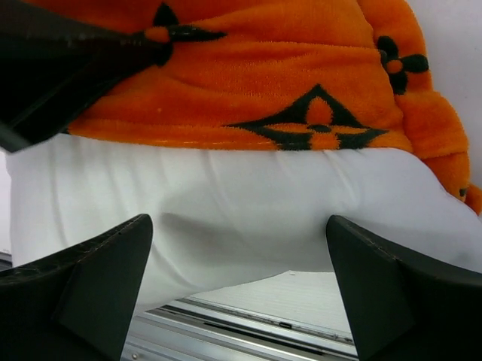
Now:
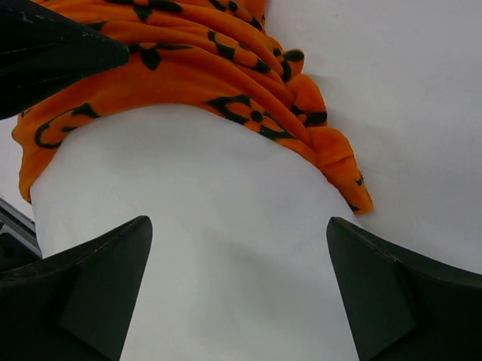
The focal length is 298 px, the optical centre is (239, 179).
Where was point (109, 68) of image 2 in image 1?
moved
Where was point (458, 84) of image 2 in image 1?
out of view
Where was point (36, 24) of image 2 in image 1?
moved
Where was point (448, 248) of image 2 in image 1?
[467, 75]
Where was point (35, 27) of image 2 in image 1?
moved
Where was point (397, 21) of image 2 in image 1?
out of view
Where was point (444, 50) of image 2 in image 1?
out of view
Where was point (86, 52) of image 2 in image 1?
moved
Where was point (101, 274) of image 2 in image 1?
on the gripper
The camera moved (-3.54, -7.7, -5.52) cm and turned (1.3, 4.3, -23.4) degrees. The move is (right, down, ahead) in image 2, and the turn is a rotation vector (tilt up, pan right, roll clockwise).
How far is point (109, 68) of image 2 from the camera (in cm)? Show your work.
Match in image 1: it moved, so can't triangulate
Estimated depth ≈ 16.8 cm
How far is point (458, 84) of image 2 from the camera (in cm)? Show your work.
Match in image 1: out of view, so can't triangulate
Estimated depth ≈ 32.3 cm
